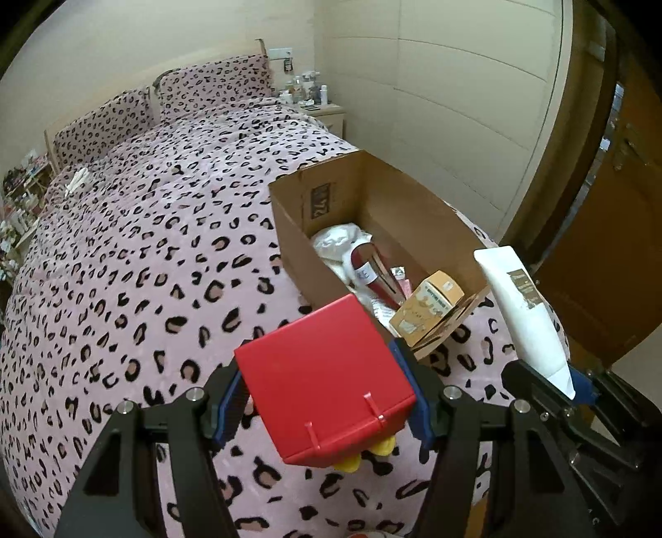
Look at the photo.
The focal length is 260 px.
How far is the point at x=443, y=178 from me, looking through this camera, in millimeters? Approx. 1057 mm
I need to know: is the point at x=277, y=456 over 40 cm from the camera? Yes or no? No
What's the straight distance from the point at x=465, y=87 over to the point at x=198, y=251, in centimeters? Approx. 110.3 cm
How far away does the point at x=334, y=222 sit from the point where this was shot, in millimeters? Approx. 377 mm
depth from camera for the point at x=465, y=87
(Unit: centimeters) Approx. 68.9 cm
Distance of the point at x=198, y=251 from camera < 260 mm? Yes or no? No
